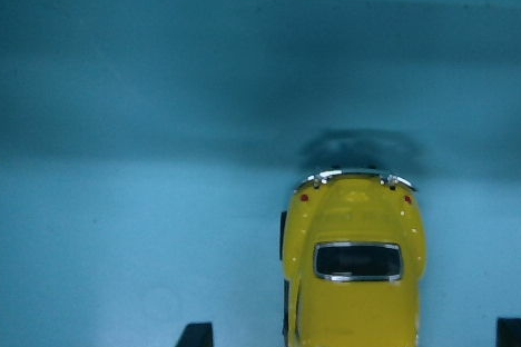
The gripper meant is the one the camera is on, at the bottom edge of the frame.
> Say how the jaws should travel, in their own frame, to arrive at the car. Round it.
Left by 0 cm, up by 3 cm, back by 1 cm
